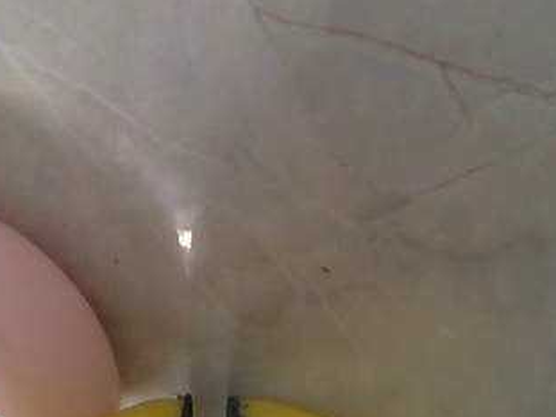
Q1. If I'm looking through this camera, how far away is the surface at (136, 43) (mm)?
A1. 71 mm

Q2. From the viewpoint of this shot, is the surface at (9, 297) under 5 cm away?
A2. No

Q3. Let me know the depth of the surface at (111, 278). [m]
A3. 0.089 m

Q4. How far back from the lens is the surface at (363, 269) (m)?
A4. 0.076 m

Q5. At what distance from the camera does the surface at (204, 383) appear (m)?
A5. 0.093 m

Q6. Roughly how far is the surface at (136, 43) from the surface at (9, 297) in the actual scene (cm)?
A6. 3.5 cm

